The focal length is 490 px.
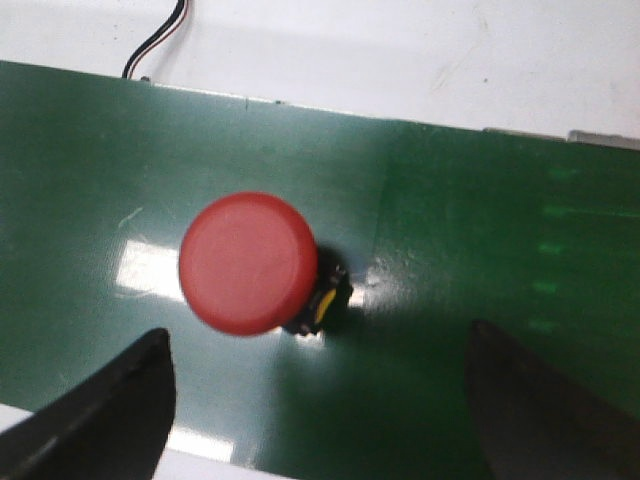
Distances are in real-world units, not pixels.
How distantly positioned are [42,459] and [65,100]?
8.02 inches

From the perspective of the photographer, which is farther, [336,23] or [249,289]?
[336,23]

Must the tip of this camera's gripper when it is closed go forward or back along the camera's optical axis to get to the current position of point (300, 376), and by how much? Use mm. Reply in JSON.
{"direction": "forward", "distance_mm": 79}

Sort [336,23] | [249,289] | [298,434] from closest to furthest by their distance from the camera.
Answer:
1. [249,289]
2. [298,434]
3. [336,23]

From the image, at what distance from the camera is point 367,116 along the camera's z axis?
212mm

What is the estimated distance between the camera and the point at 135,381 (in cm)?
9.2

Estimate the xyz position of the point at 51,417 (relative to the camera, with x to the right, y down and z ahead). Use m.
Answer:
(-0.041, 0.029, 0.077)

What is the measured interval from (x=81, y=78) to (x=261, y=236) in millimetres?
155

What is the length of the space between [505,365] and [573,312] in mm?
115

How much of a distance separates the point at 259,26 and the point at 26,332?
0.696ft

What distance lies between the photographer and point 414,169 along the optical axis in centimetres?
20.6

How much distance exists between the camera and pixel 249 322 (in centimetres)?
12.8

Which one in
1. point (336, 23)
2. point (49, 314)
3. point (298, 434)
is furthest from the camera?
point (336, 23)

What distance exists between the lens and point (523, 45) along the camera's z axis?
0.28 meters

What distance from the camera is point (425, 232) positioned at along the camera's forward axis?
0.20 meters

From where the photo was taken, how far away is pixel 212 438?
0.20 meters

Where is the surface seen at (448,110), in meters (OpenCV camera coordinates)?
(0.074, -0.067, 0.279)

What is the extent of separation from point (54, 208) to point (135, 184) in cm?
3.8

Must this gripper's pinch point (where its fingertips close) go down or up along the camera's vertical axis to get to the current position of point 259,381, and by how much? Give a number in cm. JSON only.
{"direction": "down", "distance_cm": 2.9}

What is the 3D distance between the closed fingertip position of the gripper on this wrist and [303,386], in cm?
8.5

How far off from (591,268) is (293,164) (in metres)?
0.13

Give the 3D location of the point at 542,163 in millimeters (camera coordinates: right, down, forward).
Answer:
(91, -26, 201)

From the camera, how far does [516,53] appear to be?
0.928 feet

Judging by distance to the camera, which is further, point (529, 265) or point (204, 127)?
point (204, 127)

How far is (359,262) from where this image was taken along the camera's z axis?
202 mm

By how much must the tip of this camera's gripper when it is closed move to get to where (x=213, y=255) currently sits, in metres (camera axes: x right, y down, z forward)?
(-0.031, -0.025, 0.016)

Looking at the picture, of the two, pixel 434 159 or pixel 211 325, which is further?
pixel 434 159
